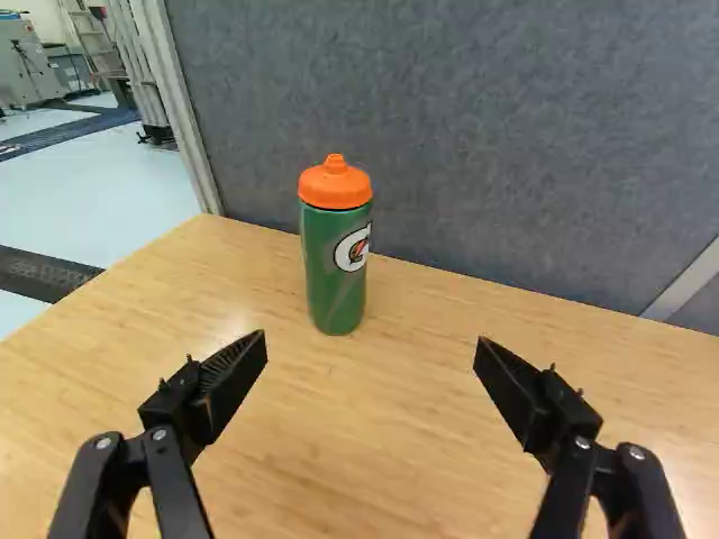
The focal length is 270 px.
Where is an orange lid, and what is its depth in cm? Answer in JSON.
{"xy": [333, 185], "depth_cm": 23.7}
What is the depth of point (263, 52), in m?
0.370
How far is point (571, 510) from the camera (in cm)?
8.1
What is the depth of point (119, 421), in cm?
26.8
